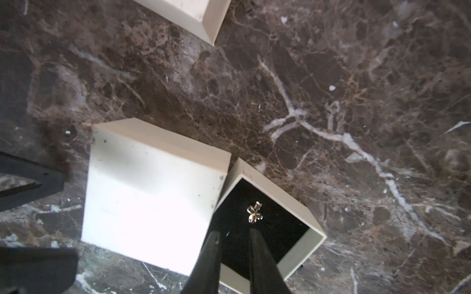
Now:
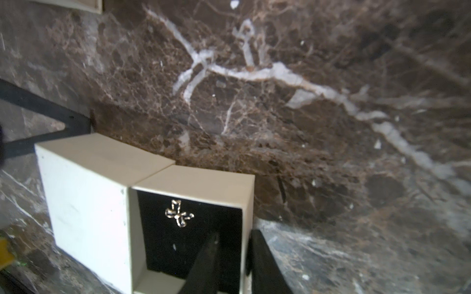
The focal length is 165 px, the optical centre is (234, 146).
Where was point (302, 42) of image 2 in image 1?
[364, 126]
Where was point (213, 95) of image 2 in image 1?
[297, 141]
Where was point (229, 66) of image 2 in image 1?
[315, 125]
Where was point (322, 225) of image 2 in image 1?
[343, 235]
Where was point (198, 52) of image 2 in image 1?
[295, 109]
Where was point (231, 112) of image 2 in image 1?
[306, 156]
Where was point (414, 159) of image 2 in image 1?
[398, 200]
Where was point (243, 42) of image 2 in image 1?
[330, 113]
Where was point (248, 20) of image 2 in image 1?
[337, 102]
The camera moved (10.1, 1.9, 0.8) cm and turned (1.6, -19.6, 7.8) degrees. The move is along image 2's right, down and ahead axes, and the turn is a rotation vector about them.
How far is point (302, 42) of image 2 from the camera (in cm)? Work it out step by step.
In image 1: (364, 126)
Lens distortion: small, but non-square pixels can throw off triangulation
Depth by eye: about 7.8 cm
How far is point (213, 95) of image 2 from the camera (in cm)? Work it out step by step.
In image 1: (297, 141)
Lens distortion: small
Corrected for the turn = (297, 141) rotated by (-1.6, 19.6, -7.8) degrees = (373, 130)
Shift in x = 373 - 213 = 160 px
Pixels from centre = 373 - 234 = 139 px
Depth = (focal length * move right - pixels from centre * move ahead) / shift = (165 * 10.1 - 139 * 0.8) / 160 = (1666.5 - 111.2) / 160 = 1555.3 / 160 = 9.7 cm
